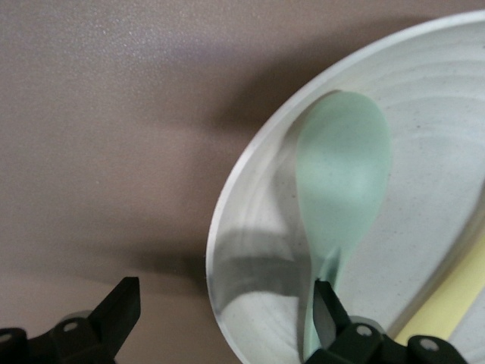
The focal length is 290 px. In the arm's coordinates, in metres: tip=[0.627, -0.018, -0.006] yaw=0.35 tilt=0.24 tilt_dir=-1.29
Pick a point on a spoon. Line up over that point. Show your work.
Spoon: at (344, 139)
Where the gripper would land: (226, 296)
Gap right in the image ≈ 0.051 m
Gap up in the image ≈ 0.091 m
Image right, in the arm's axes = (cos(yaw), sin(yaw)) = (cos(0.35), sin(0.35)) = (0.939, 0.343)
Image up, in the arm's axes = (-sin(yaw), cos(yaw)) = (-0.343, 0.939)
Move = gap right * image right + gap up * image up = 0.051 * (0.939, 0.343) + 0.091 * (-0.343, 0.939) = (0.017, 0.103) m
Goal = tip + move = (0.627, -0.018) + (0.017, 0.103) = (0.644, 0.085) m
Distance to move = sqrt(0.017^2 + 0.103^2) = 0.104 m
Already lined up (within 0.02 m)? 0.104 >= 0.02, so no
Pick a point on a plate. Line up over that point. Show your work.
Plate: at (423, 72)
Where the gripper would land: (226, 296)
Gap right in the image ≈ 0.085 m
Gap up in the image ≈ 0.115 m
Image right, in the arm's axes = (cos(yaw), sin(yaw)) = (cos(0.35), sin(0.35)) = (0.939, 0.343)
Image up, in the arm's axes = (-sin(yaw), cos(yaw)) = (-0.343, 0.939)
Move = gap right * image right + gap up * image up = 0.085 * (0.939, 0.343) + 0.115 * (-0.343, 0.939) = (0.040, 0.137) m
Goal = tip + move = (0.627, -0.018) + (0.040, 0.137) = (0.667, 0.119) m
Distance to move = sqrt(0.040^2 + 0.137^2) = 0.143 m
Already lined up (within 0.02 m)? 0.143 >= 0.02, so no
